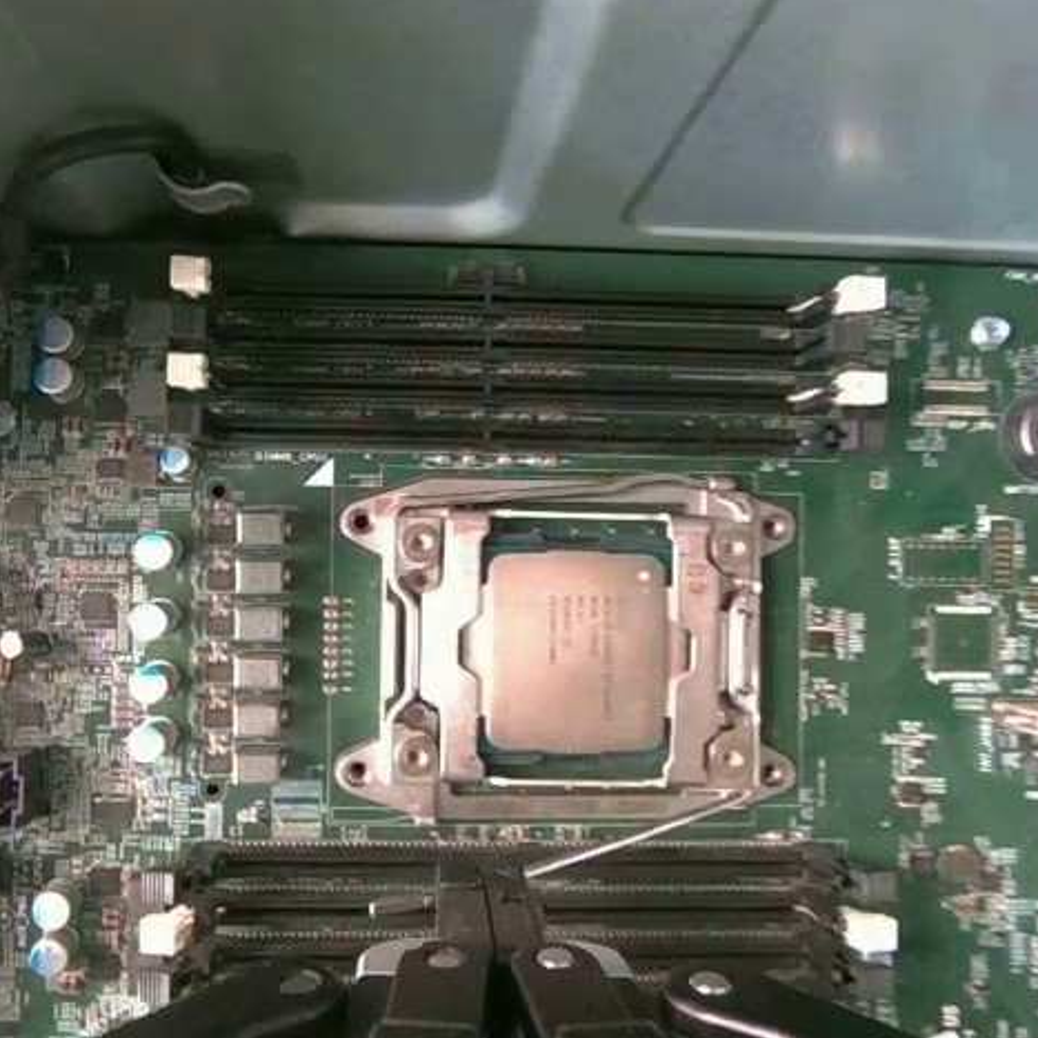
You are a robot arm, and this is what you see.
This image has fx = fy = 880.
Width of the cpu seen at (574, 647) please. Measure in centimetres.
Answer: ~4.4 cm.
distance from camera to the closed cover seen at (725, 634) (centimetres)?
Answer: ~19.4 cm.
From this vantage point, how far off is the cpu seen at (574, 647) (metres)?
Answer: ~0.190 m.
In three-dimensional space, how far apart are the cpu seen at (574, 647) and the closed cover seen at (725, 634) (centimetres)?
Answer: ~3.5 cm.
